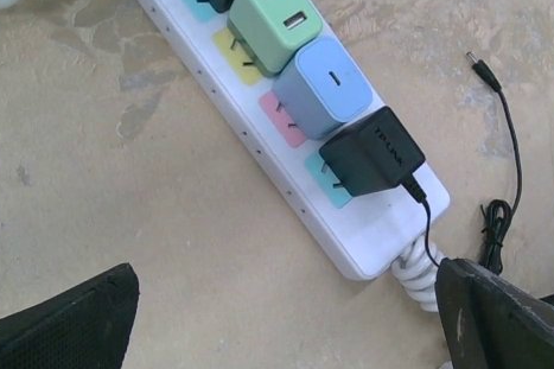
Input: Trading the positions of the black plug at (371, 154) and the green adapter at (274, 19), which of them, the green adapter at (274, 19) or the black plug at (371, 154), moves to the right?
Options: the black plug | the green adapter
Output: the green adapter
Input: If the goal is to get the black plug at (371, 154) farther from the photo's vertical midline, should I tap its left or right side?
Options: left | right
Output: left
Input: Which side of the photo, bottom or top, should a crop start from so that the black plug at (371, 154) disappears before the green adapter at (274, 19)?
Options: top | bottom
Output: bottom
